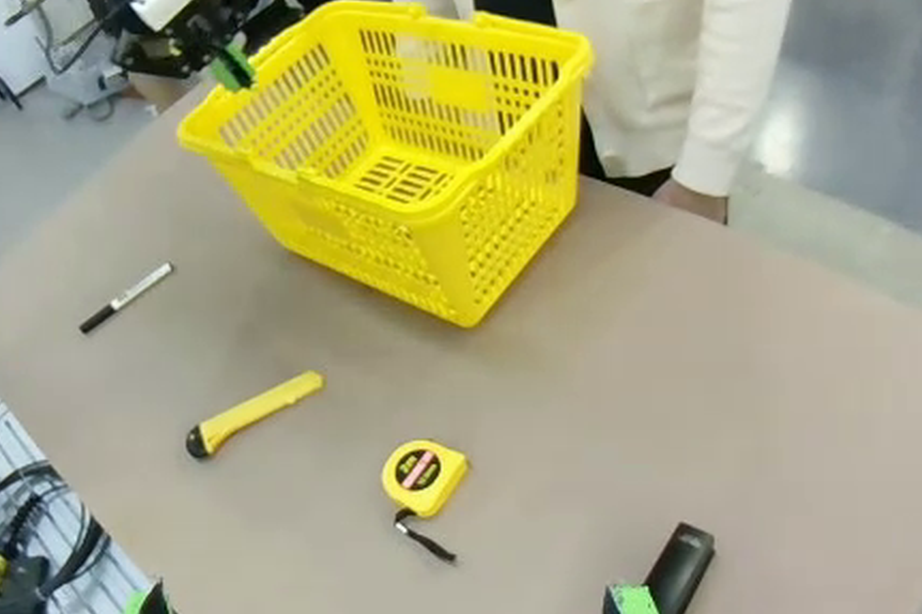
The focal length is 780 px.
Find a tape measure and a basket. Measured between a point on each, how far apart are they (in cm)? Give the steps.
Tape measure: pixel (424, 471), depth ≈ 62.3 cm
Basket: pixel (401, 146), depth ≈ 90.5 cm
Difference across the image ≈ 34.6 cm
Depth difference = 90.5 - 62.3 = 28.2 cm
Distance = √(difference across the image² + depth difference²) = √(34.6² + 28.2²) = 44.6 cm
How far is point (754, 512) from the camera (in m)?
0.53
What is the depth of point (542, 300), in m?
0.71
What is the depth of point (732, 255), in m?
0.67
